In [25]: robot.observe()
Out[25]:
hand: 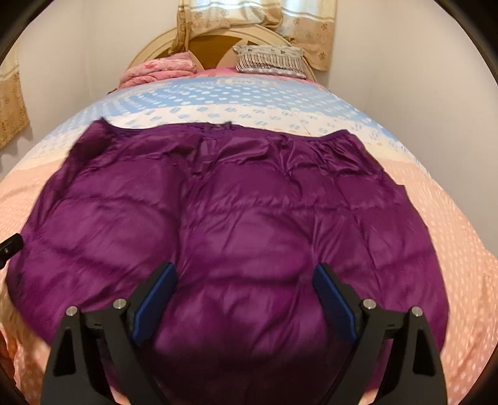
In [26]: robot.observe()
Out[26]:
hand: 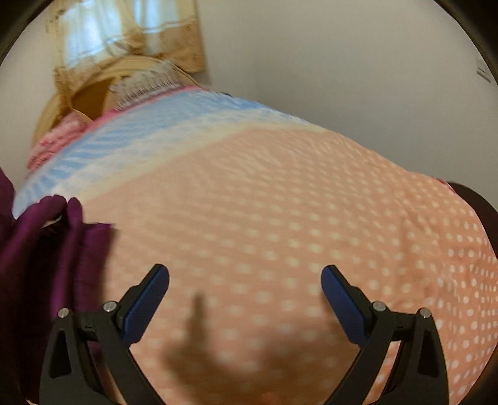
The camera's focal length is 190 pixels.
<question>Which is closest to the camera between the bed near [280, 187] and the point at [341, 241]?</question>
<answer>The point at [341, 241]</answer>
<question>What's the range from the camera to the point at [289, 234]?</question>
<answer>~0.171 m</answer>
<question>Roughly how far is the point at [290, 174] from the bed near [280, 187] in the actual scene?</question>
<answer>~0.030 m</answer>
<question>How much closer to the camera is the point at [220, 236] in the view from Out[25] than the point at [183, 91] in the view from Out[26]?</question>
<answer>0.904 m</answer>
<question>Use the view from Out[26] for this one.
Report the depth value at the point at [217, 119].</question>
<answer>~0.437 m</answer>
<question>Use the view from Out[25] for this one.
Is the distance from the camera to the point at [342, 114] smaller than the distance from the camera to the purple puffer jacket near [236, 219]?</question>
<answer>No</answer>
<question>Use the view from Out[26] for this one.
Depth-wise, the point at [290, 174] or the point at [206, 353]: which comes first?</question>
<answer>The point at [206, 353]</answer>
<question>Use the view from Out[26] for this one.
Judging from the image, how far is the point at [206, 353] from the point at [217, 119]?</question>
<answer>~0.473 m</answer>
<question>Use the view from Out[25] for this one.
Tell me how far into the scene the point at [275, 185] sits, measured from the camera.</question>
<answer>~0.140 m</answer>
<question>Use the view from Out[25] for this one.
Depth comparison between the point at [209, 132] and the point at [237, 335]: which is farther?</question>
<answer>The point at [209, 132]</answer>
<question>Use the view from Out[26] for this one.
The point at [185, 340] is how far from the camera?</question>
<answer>~0.114 m</answer>
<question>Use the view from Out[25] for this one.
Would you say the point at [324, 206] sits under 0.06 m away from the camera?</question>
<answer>No</answer>
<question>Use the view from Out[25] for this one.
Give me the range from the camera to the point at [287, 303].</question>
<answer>~0.087 m</answer>
